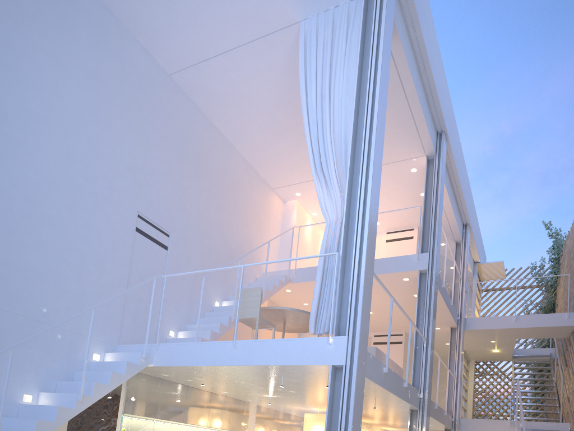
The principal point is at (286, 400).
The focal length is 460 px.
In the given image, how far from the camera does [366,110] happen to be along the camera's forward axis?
2747 mm

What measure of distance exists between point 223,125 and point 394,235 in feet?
8.55

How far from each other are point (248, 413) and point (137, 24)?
339cm

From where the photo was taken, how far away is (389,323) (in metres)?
3.24

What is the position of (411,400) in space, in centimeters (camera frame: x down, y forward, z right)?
(0, 393, 106)

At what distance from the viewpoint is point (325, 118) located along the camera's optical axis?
303 cm

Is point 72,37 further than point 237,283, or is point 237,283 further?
point 237,283

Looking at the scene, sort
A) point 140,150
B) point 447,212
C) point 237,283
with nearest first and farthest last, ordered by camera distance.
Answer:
point 140,150 → point 237,283 → point 447,212

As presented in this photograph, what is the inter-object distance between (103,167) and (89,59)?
69 cm

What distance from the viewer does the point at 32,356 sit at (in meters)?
2.87

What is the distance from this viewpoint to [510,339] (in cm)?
628

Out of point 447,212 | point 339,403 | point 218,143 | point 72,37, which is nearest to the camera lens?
point 339,403

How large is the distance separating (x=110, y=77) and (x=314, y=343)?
8.33 feet

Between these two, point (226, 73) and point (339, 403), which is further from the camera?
point (226, 73)

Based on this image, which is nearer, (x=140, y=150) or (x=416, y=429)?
(x=140, y=150)

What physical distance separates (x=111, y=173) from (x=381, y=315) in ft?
11.5

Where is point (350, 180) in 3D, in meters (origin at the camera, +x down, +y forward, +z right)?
(-1.31, 2.76, 0.38)

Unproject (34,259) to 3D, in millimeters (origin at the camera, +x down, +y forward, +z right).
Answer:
(-880, 2869, -1571)

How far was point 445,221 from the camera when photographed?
5.67 m

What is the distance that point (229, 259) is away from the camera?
4650 mm

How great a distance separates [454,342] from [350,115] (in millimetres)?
3709

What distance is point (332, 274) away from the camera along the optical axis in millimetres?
2817

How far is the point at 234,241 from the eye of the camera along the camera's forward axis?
4.71m
